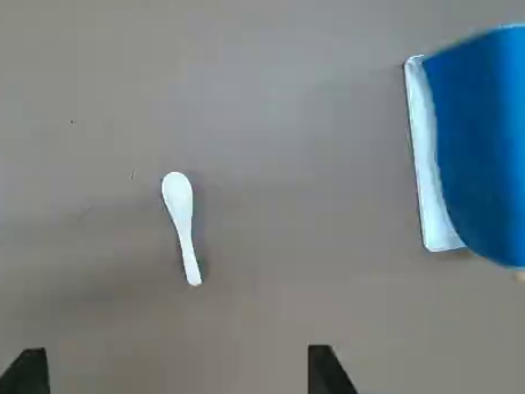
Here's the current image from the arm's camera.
TCP centering move for the white spoon @ <175, 186>:
left: 3.0 cm / up: 2.0 cm
forward distance from the fingertips along the gripper's axis to the white spoon @ <175, 186>:
38.5 cm
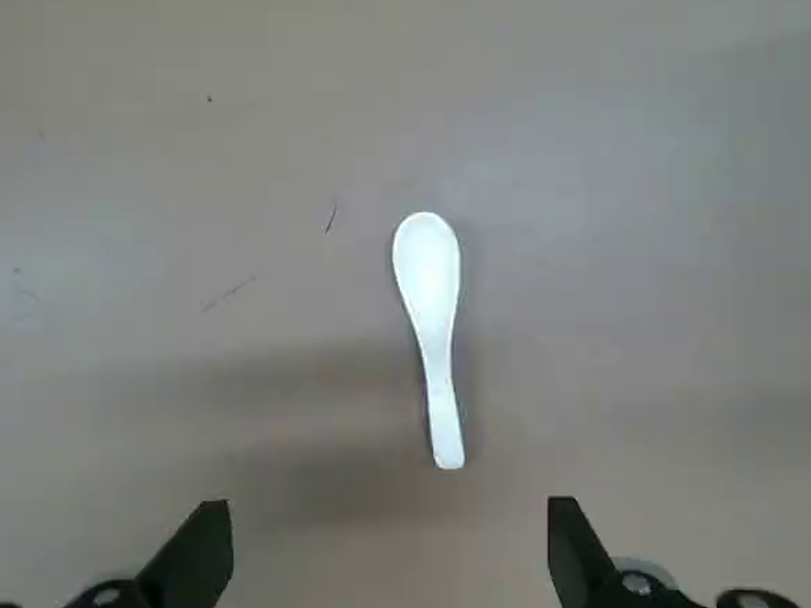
TCP centering move for the white spoon @ <427, 246>:
right: 1.0 cm / up: 7.5 cm
forward distance from the fingertips along the gripper's axis to the white spoon @ <427, 246>:
14.7 cm
